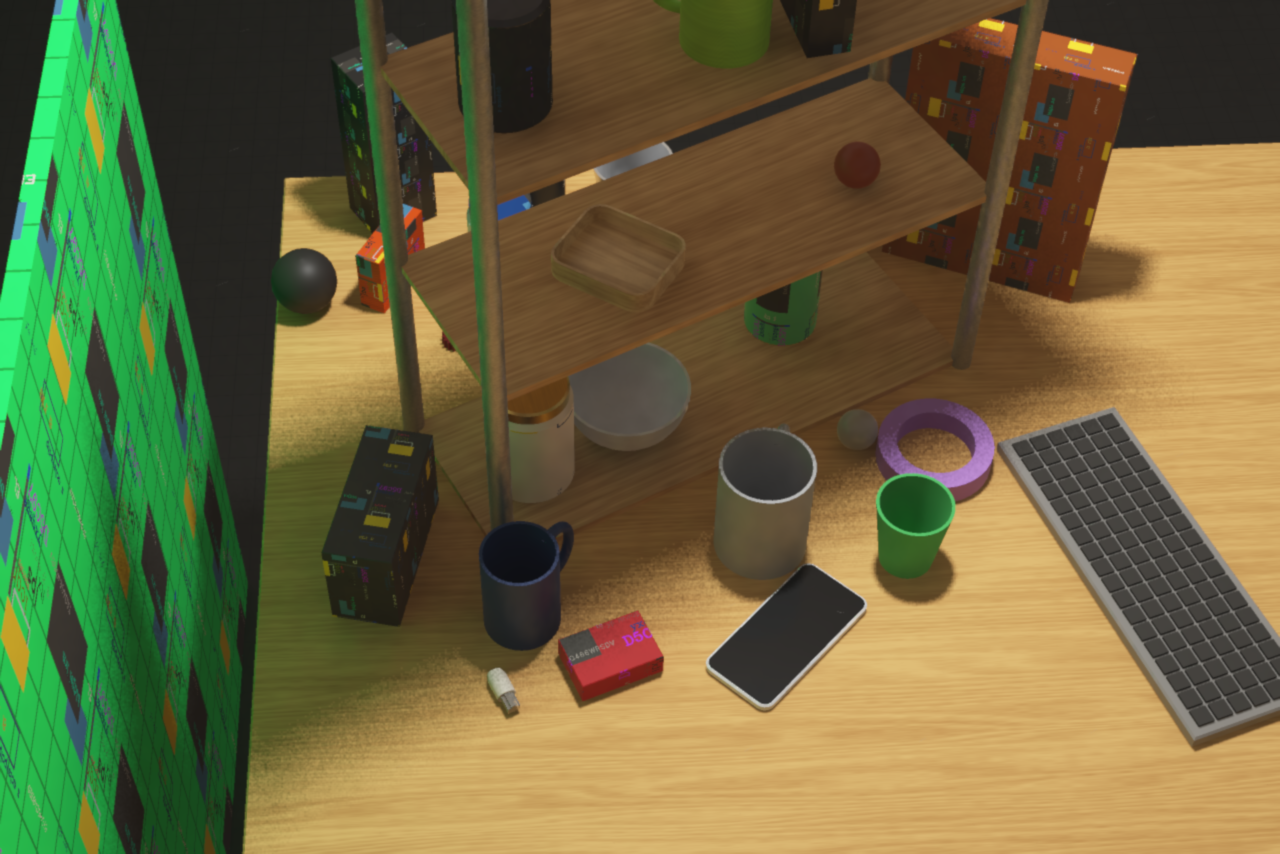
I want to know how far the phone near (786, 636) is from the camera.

~180 cm

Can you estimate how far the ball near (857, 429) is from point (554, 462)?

~30 cm

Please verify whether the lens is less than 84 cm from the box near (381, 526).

nope

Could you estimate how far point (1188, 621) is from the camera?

~181 cm

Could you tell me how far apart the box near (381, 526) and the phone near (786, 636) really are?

~37 cm

